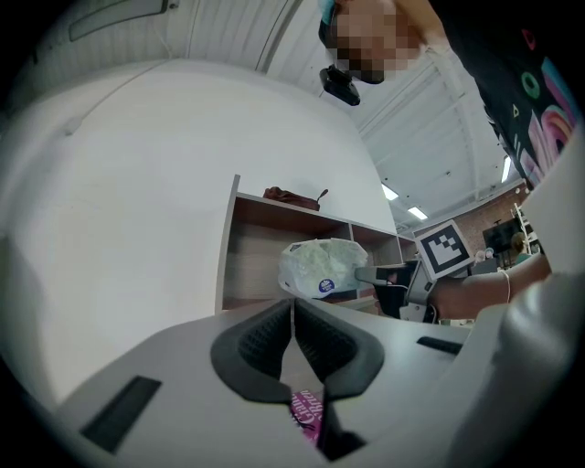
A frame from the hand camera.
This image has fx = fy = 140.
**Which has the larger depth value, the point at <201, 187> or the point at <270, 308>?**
The point at <201, 187> is further.

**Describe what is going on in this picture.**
A wide-angle gripper camera looks toward a wooden shelf unit against a white wall, where a pale plastic bag sits beside another gripper held by a person whose face is blurred out.

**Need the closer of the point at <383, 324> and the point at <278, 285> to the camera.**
The point at <383, 324> is the nearer one.

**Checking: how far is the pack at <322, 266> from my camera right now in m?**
Maybe 0.241 m.

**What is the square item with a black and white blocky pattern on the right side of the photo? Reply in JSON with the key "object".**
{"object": "fiducial marker"}

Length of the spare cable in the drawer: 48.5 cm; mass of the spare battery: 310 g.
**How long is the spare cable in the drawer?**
The spare cable in the drawer is 48.5 cm long.

